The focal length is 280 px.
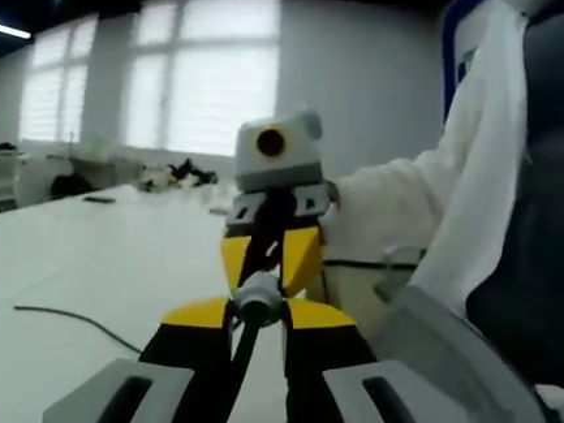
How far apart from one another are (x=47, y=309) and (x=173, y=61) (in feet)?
8.54

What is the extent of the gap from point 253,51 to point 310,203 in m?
2.48

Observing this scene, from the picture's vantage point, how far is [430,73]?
6.894 ft

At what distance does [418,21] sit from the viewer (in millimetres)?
1971

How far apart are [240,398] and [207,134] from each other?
94.81 inches

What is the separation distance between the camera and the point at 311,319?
9.5cm

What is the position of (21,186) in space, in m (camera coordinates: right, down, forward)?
(-2.498, -0.132, 1.765)

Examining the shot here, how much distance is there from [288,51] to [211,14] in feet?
2.91

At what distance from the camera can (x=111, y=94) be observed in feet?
7.80

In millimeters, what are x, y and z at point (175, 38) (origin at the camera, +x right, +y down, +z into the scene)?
(-1051, -1719, 2206)

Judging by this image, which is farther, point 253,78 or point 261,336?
point 253,78

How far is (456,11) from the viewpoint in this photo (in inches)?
61.35

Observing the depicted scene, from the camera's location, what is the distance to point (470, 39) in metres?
1.50

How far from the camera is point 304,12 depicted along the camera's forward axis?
6.781ft

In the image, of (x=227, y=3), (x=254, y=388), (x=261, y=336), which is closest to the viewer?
(x=254, y=388)

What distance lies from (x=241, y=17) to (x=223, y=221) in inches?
83.04

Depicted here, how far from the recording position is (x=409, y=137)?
2.28 metres

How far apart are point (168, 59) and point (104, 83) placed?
33.92 inches

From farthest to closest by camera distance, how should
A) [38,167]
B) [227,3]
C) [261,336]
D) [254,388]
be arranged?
[227,3], [38,167], [261,336], [254,388]

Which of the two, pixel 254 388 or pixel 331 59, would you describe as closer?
pixel 254 388

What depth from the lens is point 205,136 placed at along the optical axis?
243.5 cm

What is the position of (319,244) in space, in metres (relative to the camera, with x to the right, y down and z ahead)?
(0.023, 0.020, 0.166)

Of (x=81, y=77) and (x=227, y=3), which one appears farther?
(x=81, y=77)
